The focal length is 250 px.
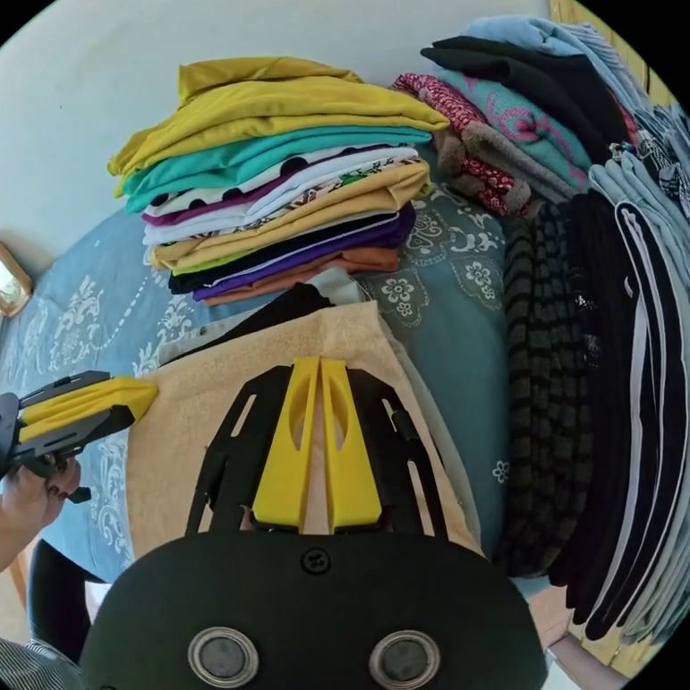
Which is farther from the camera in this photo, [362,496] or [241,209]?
[241,209]

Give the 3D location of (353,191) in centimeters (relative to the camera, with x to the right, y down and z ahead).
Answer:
(1.4, -18.3, 27.5)

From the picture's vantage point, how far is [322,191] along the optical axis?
274mm

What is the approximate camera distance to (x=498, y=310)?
350 mm

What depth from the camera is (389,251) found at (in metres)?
0.379

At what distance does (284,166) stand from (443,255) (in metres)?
0.280

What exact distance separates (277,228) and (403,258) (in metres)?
0.206

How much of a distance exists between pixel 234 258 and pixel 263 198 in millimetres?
103

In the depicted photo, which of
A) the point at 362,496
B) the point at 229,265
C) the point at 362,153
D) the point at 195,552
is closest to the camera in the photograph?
the point at 195,552

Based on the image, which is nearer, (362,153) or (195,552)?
(195,552)

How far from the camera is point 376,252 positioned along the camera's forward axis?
0.373 meters

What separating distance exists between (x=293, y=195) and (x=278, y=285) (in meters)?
0.150

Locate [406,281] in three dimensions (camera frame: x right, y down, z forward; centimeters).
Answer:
(9.6, -9.9, 38.4)

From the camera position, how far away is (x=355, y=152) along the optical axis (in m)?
0.252

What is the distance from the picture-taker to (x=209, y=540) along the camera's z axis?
4.0 centimetres

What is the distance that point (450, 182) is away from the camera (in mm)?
445

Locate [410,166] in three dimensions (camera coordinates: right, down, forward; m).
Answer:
(0.085, -0.219, 0.267)

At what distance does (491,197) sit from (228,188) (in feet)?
1.491

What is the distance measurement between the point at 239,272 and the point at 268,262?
0.162ft

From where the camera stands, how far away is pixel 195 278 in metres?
0.355

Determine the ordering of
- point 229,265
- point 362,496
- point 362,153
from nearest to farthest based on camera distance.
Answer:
point 362,496
point 362,153
point 229,265

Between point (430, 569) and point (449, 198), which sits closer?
point (430, 569)

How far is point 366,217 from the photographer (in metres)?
0.328
